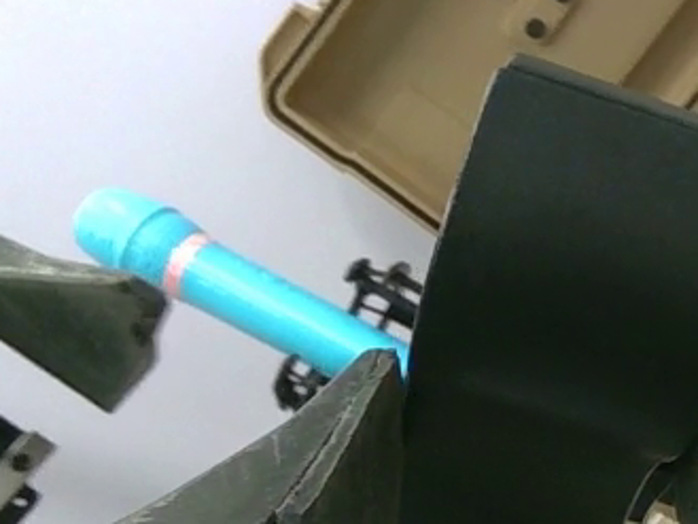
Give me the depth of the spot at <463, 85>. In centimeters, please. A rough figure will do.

61 centimeters

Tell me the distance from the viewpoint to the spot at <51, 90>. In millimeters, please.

708 millimeters

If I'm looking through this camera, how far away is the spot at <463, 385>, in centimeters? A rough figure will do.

12 centimeters

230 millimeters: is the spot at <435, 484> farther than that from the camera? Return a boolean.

false

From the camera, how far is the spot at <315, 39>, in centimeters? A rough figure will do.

60 centimeters

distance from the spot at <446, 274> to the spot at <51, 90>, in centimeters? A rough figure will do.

65 centimeters

